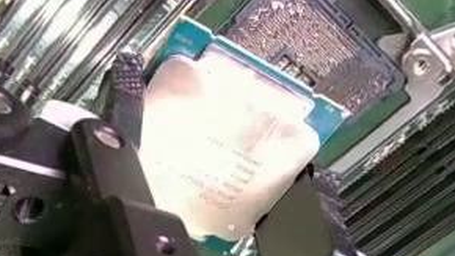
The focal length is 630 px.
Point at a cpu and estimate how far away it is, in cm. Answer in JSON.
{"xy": [236, 135], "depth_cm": 14.4}
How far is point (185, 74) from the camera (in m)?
0.136
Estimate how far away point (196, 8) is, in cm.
18.2
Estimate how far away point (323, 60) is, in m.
0.186
